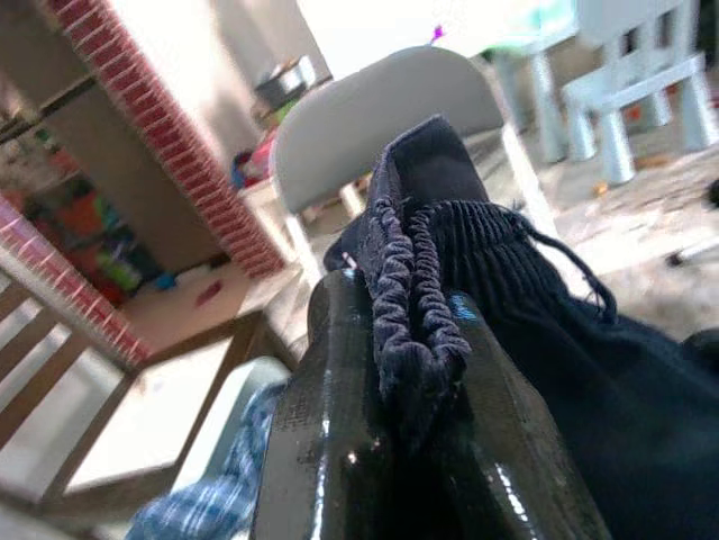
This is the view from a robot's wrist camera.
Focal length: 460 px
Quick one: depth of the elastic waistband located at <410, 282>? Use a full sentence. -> The picture puts the elastic waistband located at <410, 282> at a depth of 2.8 inches.
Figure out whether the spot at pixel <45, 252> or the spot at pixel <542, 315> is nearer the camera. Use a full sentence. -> For the spot at pixel <542, 315> versus the spot at pixel <45, 252>, closer to the camera is the spot at pixel <542, 315>.
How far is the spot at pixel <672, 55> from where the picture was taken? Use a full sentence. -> The spot at pixel <672, 55> has a depth from the camera of 51.3 inches.
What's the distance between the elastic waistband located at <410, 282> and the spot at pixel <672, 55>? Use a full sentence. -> Taking depth into account, the elastic waistband located at <410, 282> and the spot at pixel <672, 55> are 64.3 inches apart.
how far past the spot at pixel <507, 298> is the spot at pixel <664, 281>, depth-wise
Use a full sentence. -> Relative to the spot at pixel <507, 298>, the spot at pixel <664, 281> is further back by 37.7 inches.
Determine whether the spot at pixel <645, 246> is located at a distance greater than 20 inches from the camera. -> Yes
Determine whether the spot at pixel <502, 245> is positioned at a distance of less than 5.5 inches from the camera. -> Yes
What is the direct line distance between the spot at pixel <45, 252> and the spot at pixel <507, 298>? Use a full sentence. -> The straight-line distance between the spot at pixel <45, 252> and the spot at pixel <507, 298> is 48.5 inches.
